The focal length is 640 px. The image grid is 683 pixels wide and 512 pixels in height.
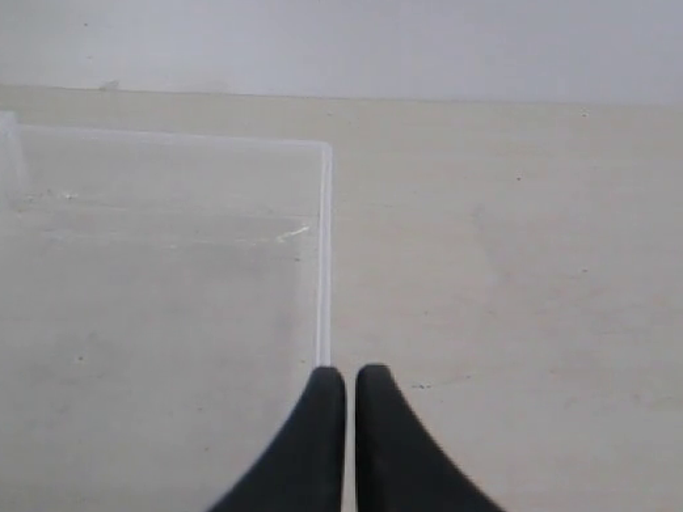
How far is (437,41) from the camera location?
61.3cm

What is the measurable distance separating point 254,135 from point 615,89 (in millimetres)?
365

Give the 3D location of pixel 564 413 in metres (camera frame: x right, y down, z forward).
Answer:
(0.118, 0.083, 0.344)

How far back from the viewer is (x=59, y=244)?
44.6 cm

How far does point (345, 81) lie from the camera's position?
64.1 centimetres

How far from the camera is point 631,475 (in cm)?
31.4

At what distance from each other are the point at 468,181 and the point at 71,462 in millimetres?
359

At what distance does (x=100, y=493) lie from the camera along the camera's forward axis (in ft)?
0.977

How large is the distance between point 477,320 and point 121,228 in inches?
10.04

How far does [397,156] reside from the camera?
56.4 cm

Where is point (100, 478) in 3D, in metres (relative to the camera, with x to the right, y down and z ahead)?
(-0.110, 0.101, 0.303)

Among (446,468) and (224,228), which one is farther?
(224,228)

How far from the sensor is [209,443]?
0.320m

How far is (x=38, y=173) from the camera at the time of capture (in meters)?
0.469

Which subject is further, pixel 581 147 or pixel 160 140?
pixel 581 147

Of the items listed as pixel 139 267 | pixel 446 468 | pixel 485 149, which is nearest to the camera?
pixel 446 468

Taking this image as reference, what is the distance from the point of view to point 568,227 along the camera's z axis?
1.591 feet

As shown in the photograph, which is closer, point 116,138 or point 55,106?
point 116,138

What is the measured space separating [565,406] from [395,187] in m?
0.234

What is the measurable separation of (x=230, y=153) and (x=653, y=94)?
445 millimetres

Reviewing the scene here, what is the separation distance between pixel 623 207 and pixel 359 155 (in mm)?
220

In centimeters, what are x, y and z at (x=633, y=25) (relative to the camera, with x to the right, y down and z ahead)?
(27.6, -21.8, 60.3)

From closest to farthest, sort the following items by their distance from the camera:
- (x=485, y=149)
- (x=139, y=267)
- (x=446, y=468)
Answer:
(x=446, y=468)
(x=139, y=267)
(x=485, y=149)
